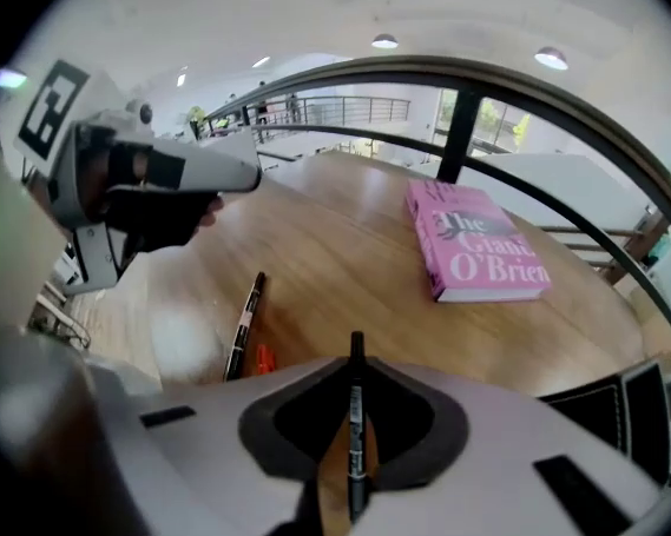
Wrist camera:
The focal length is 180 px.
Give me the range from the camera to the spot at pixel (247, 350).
15.5 centimetres.
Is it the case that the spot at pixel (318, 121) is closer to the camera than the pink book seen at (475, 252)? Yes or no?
No.
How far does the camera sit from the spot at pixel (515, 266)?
14.6 centimetres.
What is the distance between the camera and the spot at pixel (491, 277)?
14.3 centimetres.
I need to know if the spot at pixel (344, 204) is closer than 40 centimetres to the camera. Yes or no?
Yes.
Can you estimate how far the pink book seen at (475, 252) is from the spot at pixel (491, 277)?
3.6 centimetres.
